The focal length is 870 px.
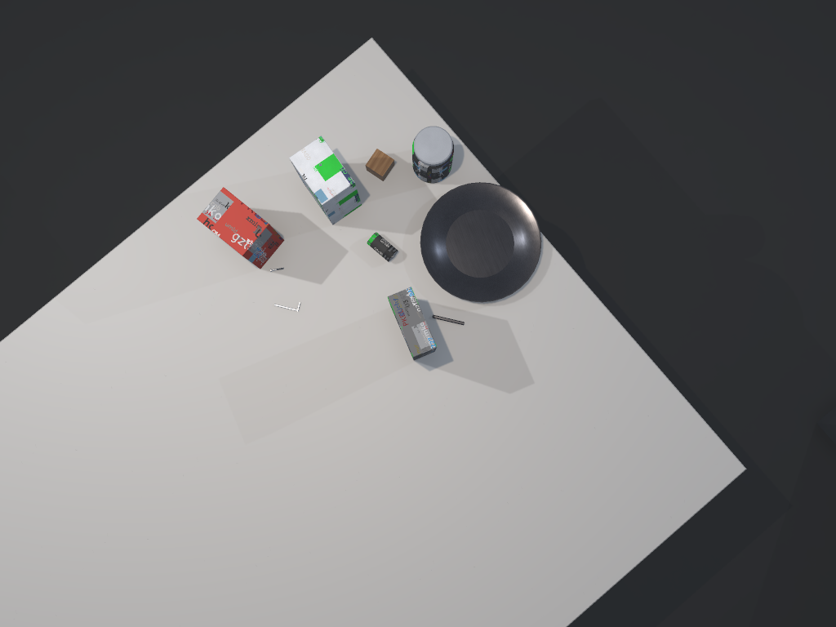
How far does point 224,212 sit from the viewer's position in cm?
137.5

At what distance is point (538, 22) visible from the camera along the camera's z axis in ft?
7.71

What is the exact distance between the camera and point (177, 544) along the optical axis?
148.7 centimetres

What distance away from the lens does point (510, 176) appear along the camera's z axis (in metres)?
2.32

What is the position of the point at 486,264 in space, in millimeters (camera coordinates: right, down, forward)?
(119, -85, 1522)

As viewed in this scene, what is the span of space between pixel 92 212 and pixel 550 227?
1.21m

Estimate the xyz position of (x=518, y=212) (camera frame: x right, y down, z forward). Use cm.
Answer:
(17.4, -17.6, 152.0)

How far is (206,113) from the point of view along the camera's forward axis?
2332 millimetres

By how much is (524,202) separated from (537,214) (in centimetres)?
81.0

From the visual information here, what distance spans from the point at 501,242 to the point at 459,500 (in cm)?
45.0

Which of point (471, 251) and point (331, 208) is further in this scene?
point (471, 251)

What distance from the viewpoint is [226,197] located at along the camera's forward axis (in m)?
1.38

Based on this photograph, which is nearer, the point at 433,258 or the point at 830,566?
the point at 433,258

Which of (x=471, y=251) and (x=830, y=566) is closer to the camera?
(x=471, y=251)

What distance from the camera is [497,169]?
7.607 feet

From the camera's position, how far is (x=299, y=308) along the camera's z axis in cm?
151.9

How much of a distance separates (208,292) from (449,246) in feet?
1.40
